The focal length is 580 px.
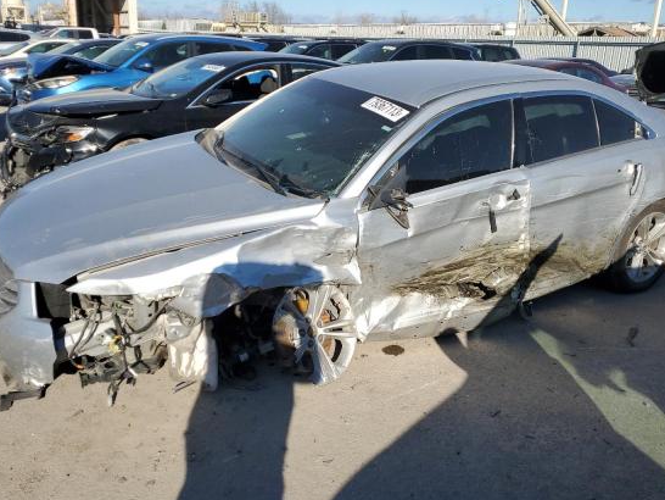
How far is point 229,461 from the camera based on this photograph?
8.58ft

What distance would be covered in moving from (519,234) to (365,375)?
1212 mm

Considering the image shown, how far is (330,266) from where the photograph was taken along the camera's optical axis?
2.87m

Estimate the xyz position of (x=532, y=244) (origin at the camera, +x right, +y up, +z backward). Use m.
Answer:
(1.21, 0.03, -3.49)

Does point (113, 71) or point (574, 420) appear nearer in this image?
point (574, 420)

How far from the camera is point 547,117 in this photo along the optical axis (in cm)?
363

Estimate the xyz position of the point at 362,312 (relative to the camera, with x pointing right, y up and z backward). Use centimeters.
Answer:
(16, -33, -306)

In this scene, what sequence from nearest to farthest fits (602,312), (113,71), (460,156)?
(460,156) → (602,312) → (113,71)

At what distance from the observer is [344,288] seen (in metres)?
2.98

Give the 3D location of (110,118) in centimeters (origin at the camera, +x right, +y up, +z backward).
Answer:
(-215, 127, -562)

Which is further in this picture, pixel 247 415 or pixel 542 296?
pixel 542 296

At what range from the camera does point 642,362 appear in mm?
3457

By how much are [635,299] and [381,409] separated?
2.42 metres

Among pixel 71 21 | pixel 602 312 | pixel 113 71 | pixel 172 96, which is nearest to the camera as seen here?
pixel 602 312

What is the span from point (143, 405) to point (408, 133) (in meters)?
1.95

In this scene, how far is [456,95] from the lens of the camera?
3.29 m

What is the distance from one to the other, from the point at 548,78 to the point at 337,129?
4.93 ft

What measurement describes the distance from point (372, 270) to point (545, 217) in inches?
48.5

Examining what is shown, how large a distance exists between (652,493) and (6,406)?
290 cm

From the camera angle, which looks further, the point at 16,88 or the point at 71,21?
the point at 71,21

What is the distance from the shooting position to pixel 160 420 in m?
2.86

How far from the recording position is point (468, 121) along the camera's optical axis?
3.30 meters

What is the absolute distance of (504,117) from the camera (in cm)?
343
